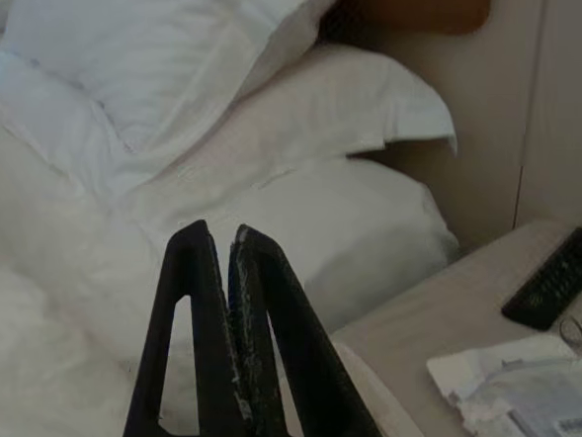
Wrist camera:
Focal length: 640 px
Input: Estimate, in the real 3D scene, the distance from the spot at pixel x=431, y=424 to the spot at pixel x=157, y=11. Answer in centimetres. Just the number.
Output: 50.6
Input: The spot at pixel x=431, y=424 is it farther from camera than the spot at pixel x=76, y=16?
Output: No.
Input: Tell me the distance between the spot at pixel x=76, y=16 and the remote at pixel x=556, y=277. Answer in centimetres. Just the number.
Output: 65.7
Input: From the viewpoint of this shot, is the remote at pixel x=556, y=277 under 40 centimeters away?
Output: No.
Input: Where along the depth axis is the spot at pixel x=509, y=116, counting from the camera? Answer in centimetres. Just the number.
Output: 80.4
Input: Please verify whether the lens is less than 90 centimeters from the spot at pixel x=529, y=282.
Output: Yes.
